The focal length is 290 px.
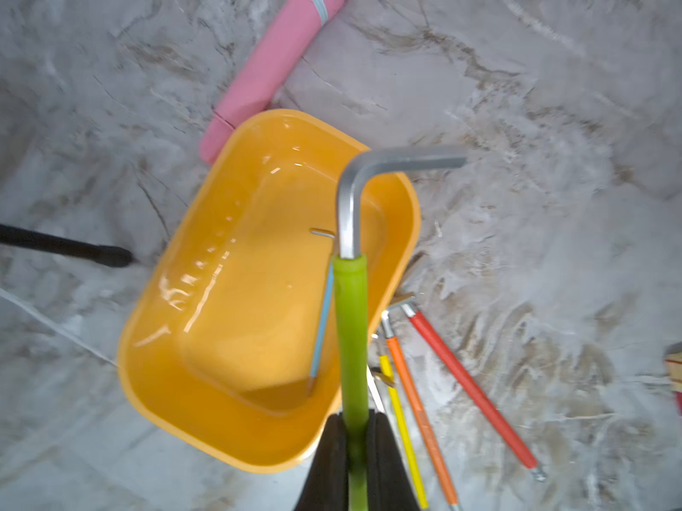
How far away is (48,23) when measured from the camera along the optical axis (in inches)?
11.89

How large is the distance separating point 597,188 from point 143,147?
1.522 ft

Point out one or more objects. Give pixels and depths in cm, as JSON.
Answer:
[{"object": "thin blue-sleeved hex key", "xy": [323, 326], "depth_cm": 27.5}, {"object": "shallow yellow-orange plastic storage box", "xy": [152, 389], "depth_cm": 22.2}, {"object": "green-sleeved steel hex key", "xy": [351, 336], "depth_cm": 7.3}, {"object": "marble-patterned counter", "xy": [572, 177], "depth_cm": 29.2}]

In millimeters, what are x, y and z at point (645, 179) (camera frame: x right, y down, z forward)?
(328, -76, 292)

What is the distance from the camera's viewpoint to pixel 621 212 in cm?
28.9

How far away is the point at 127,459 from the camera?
271 mm

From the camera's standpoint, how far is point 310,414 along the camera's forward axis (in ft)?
0.834

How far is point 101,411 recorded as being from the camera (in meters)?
0.274

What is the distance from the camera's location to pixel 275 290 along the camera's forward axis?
27.9cm

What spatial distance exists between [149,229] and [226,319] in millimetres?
110

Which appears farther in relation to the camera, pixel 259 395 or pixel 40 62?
pixel 40 62

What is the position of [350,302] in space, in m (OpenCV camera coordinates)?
(0.003, 0.011, 0.070)

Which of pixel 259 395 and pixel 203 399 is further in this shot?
pixel 259 395

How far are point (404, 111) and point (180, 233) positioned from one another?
23.5 cm

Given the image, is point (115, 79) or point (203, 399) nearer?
point (203, 399)

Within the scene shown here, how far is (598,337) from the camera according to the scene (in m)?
0.279

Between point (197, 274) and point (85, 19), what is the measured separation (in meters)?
0.263

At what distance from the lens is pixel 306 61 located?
300 millimetres
